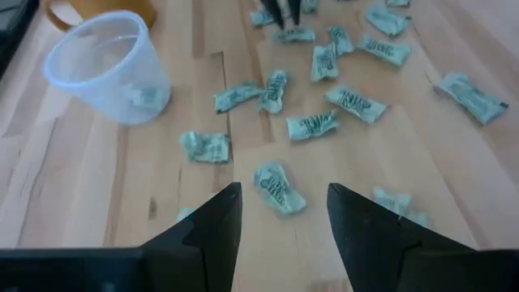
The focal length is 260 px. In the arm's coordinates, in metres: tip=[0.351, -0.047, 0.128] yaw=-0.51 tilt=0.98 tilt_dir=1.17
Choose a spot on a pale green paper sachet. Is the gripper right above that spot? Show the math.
Pale green paper sachet: at (306, 126)
Where the gripper would land: (300, 260)
Gap right in the picture ≈ 0.016 m
Gap up in the picture ≈ 0.114 m
Picture right, in the arm's axes = (cos(yaw), sin(yaw)) = (cos(-0.51), sin(-0.51)) = (0.873, -0.488)
Picture up, in the arm's axes = (-sin(yaw), cos(yaw)) = (0.488, 0.873)
Move = gap right * picture right + gap up * picture up = 0.016 * (0.873, -0.488) + 0.114 * (0.488, 0.873) = (0.070, 0.092) m
New position = tip + move = (0.351, -0.047) + (0.070, 0.092) = (0.421, 0.045) m
Distance to move = sqrt(0.070^2 + 0.092^2) = 0.116 m
Lined up (within 0.02 m)? 0.116 >= 0.02, so no
